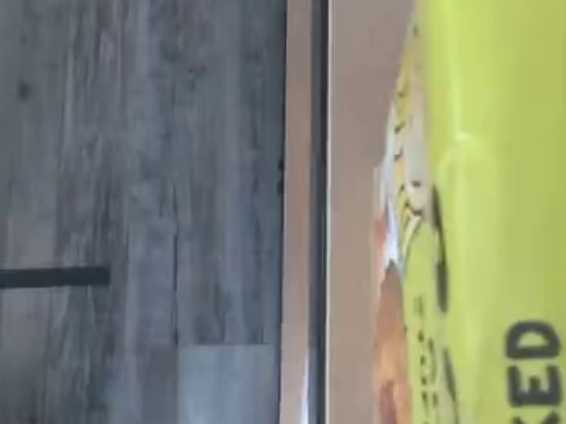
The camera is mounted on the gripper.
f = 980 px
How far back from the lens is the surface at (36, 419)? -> 971mm from the camera.
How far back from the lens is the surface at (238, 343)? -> 992mm from the camera.
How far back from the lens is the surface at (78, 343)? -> 988mm from the camera.
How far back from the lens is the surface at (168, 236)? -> 1015mm from the camera.
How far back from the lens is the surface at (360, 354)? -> 270mm from the camera.
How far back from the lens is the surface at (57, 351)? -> 986mm from the camera.
